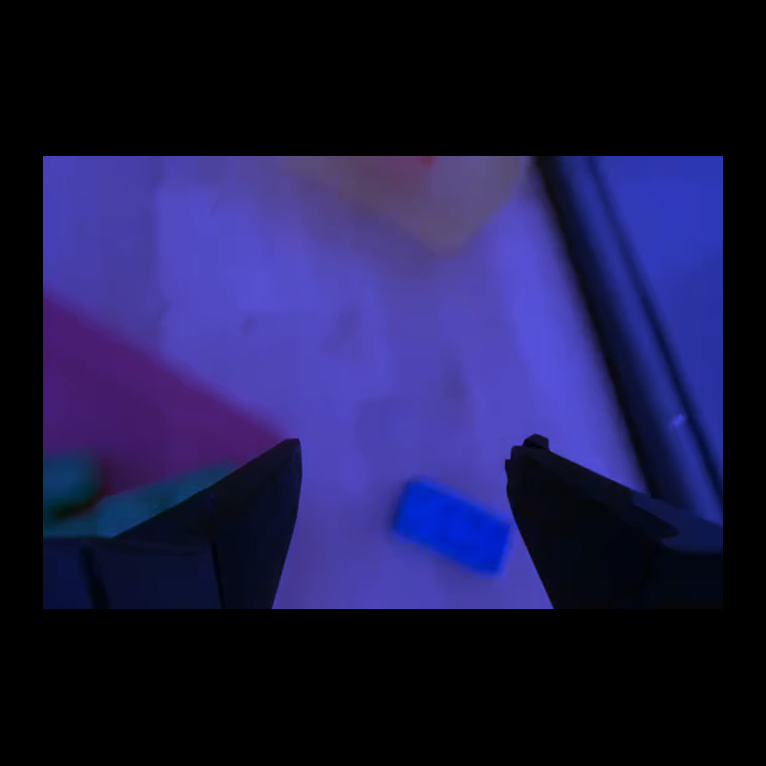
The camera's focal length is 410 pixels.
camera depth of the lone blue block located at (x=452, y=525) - 221 millimeters
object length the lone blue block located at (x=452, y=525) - 66 millimeters
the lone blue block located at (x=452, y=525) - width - 33 millimeters
